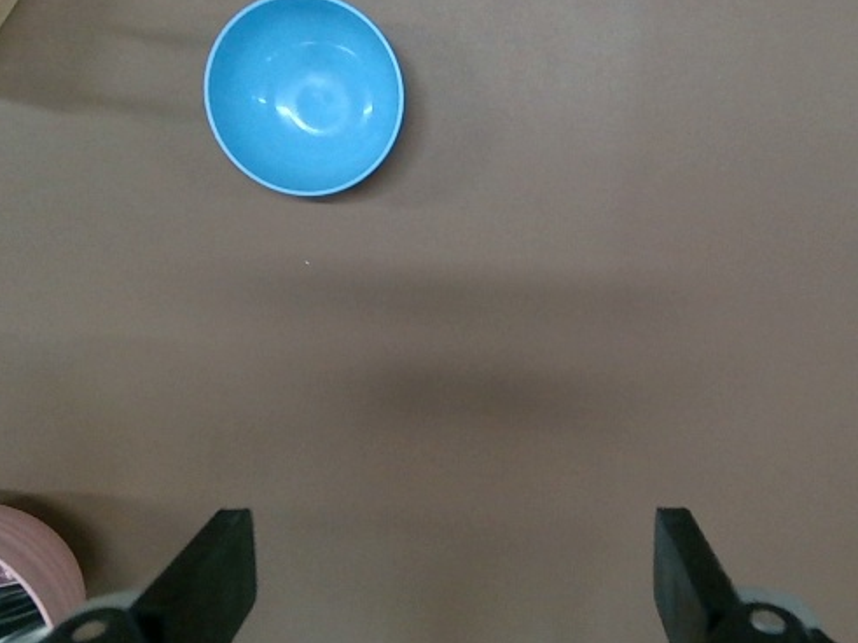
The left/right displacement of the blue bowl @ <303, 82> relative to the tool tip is 5.3 inches to the left.
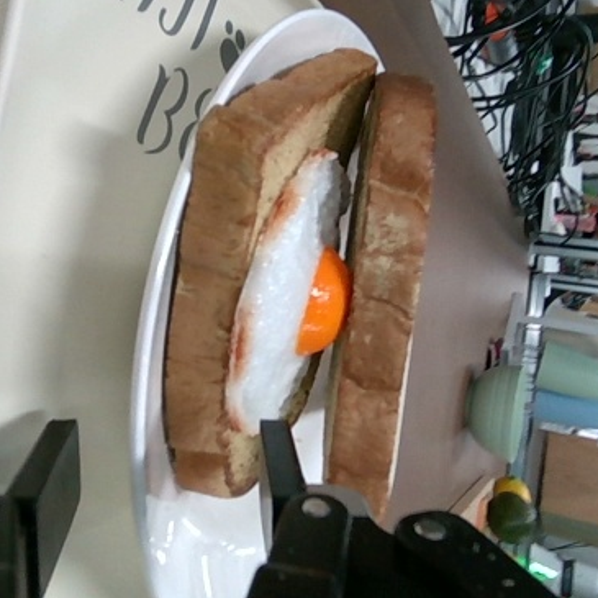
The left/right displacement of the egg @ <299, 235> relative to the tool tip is 1.4 inches to the right.
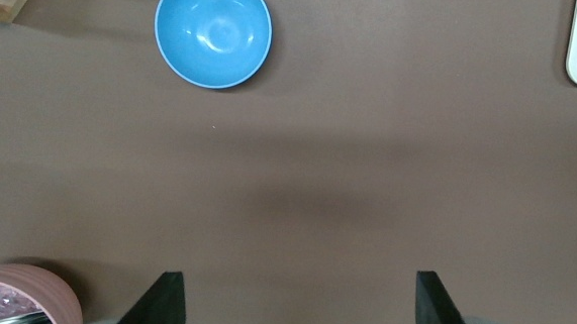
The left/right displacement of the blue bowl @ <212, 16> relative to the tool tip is 5.2 inches to the left.
